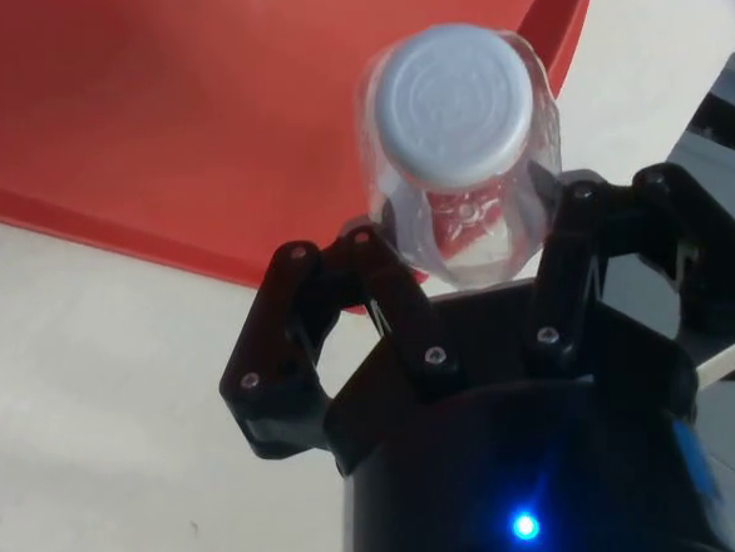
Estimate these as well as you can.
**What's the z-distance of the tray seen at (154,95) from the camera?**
0.336 m

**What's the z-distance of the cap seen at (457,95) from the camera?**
0.152 m

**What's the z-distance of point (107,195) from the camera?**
0.345 m

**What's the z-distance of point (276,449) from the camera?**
0.163 m

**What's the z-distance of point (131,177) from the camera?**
0.348 m

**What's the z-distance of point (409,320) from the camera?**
0.147 m

